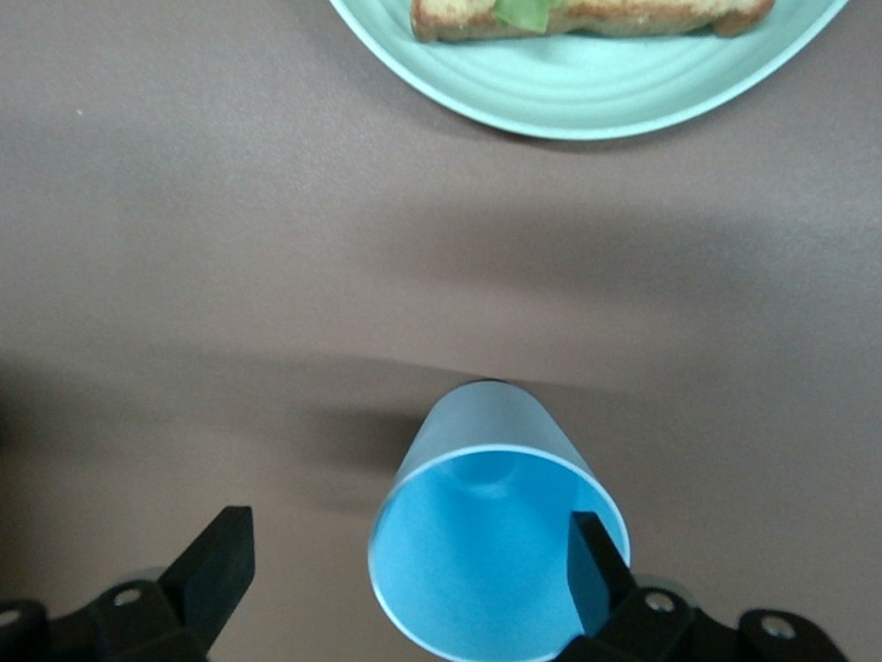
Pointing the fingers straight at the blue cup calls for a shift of 1.9 centimetres right and 2.7 centimetres down.
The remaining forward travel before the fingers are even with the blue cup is 4.5 centimetres.
